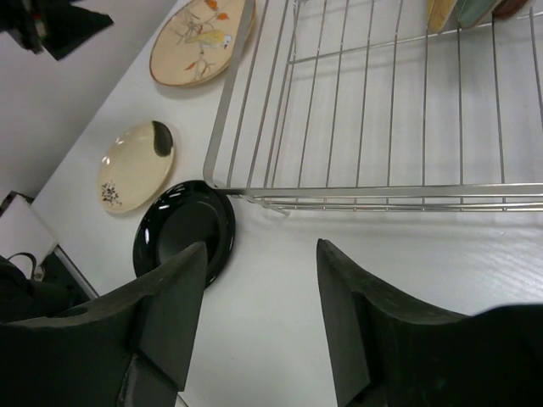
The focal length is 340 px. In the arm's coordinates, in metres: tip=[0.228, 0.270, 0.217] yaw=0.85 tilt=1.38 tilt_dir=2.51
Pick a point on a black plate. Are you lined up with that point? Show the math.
Black plate: at (182, 230)
Going straight down, the gripper lands at: (357, 315)
Gap right in the picture ≈ -0.196 m
Gap up in the picture ≈ 0.115 m
Picture right, in the arm's axes = (cos(yaw), sin(yaw)) = (cos(0.85), sin(0.85)) = (0.660, 0.751)
Picture up, in the arm's axes = (-sin(yaw), cos(yaw)) = (-0.751, 0.660)
Move = gap right × picture right + gap up × picture up = -0.196 × (0.660, 0.751) + 0.115 × (-0.751, 0.660) = (-0.216, -0.071) m
Goal = tip + move = (0.228, 0.270) + (-0.216, -0.071) = (0.012, 0.199) m
Length of the move = √((-0.216)² + (-0.071)²) = 0.227 m
Lined up (within 0.02 m)? 0.227 ≥ 0.02, so no
